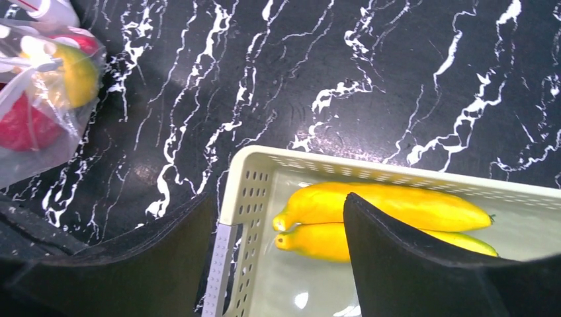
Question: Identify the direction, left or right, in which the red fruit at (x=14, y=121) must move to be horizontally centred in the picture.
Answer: right

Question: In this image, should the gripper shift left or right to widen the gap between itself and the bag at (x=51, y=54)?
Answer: right

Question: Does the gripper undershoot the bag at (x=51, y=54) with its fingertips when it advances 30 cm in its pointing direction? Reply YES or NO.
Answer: NO

